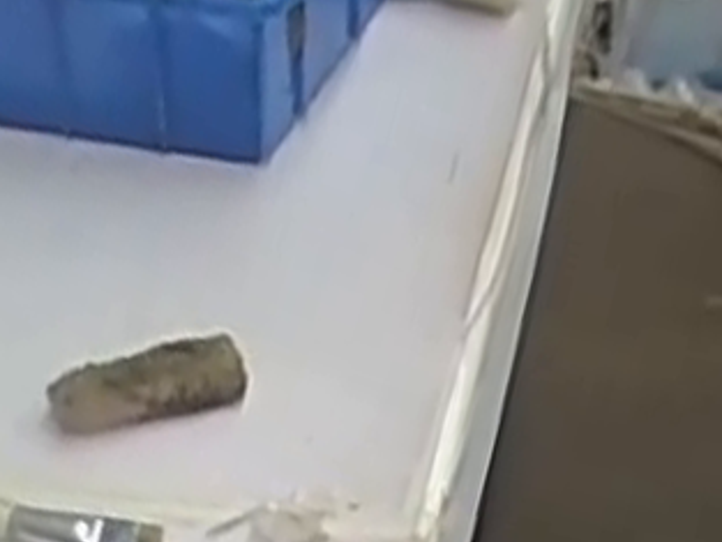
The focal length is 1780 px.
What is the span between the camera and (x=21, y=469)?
1.513ft

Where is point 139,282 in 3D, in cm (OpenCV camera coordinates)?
(-6.8, 0.4, 54.4)

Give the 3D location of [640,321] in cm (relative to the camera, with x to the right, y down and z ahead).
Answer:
(12.4, 2.3, 79.9)

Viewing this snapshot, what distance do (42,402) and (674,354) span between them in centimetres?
38.8

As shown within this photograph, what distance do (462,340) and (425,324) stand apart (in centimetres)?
1.1

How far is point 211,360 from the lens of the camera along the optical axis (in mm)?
483

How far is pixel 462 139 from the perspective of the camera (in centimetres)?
57.8

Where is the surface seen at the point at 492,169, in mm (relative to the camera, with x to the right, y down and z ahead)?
(42, -32, 571)

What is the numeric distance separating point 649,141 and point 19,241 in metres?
0.286

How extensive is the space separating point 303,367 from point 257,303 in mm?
35

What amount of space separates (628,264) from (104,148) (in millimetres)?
272

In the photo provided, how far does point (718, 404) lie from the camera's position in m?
0.813

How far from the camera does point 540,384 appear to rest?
83.2cm

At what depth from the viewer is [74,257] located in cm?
55.9

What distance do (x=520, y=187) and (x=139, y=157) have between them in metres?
0.128

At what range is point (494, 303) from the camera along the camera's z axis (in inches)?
20.38

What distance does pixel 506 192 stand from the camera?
1.869 ft

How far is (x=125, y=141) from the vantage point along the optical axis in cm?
60.4
